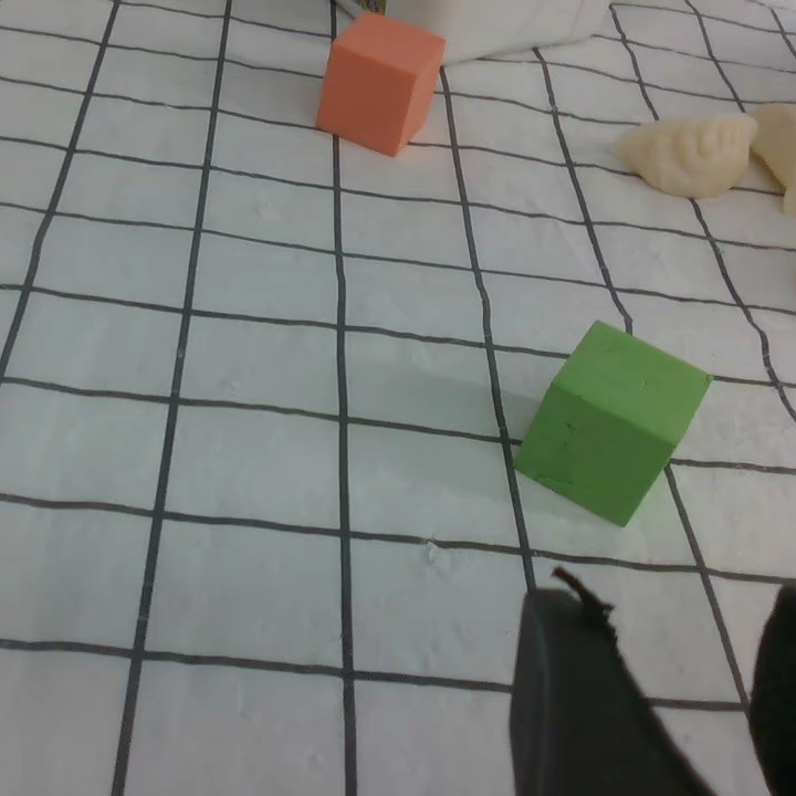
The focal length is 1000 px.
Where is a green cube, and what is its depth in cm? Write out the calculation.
Location: (625, 394)
Edge pixels: (571, 498), (649, 346)
Apparent size = √((649 − 571)² + (498 − 346)²) = 171 px
True size ≈ 4.6 cm
Distance from the camera = focal length × true size / apparent size = 1000 × 4.6 / 171 = 26.9 cm
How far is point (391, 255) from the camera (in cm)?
33.9
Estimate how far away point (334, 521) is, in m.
0.255
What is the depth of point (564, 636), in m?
0.102
